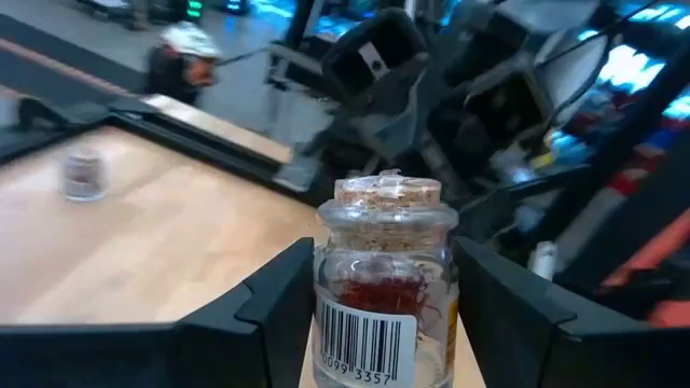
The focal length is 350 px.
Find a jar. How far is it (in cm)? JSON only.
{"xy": [384, 268], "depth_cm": 8.2}
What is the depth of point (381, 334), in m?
0.081
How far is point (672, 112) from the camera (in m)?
0.454
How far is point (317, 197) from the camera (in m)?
0.583
